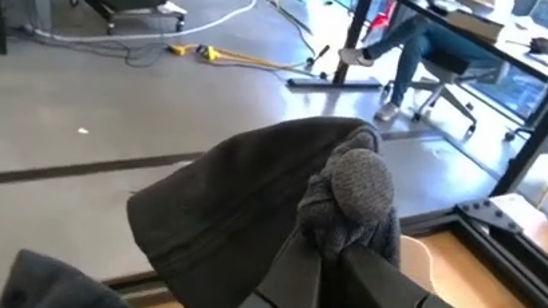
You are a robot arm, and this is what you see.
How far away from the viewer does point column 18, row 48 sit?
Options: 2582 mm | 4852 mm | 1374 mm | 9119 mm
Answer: 2582 mm
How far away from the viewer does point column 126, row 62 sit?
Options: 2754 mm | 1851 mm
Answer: 2754 mm
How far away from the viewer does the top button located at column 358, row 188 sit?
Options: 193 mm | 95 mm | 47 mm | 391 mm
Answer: 95 mm
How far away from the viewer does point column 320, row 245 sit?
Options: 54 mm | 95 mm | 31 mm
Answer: 95 mm
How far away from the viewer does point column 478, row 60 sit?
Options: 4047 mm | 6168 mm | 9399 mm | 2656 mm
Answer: 2656 mm
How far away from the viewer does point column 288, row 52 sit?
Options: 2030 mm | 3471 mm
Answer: 3471 mm
